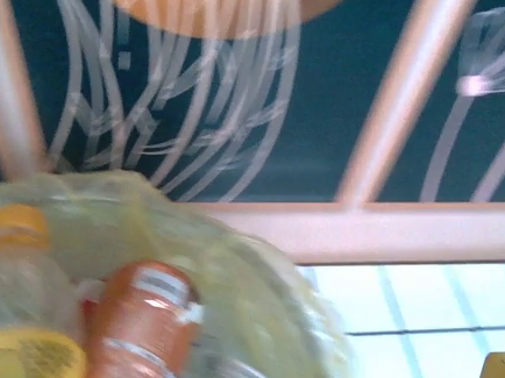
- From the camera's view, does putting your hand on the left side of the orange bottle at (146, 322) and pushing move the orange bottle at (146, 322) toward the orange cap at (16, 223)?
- no
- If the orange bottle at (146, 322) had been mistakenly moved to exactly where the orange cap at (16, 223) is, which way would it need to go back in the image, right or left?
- right
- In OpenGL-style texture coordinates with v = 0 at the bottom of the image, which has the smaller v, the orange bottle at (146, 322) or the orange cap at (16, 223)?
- the orange bottle
